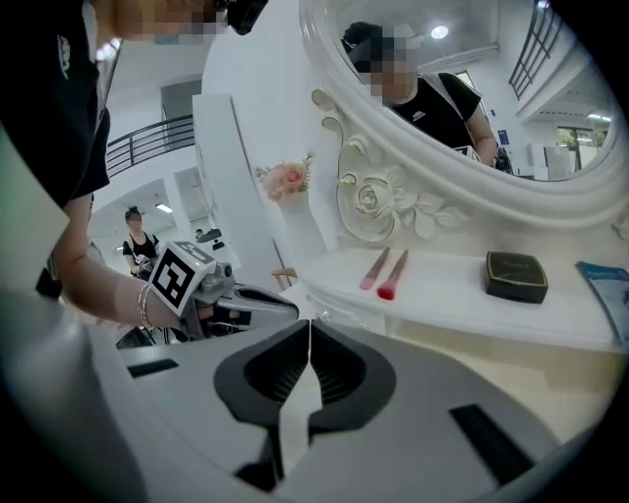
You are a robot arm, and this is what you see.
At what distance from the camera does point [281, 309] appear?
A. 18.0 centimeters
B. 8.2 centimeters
A
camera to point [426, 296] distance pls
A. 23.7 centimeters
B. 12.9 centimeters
B
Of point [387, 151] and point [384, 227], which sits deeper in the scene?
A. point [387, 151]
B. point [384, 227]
B
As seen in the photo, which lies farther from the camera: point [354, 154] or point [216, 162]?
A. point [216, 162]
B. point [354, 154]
A
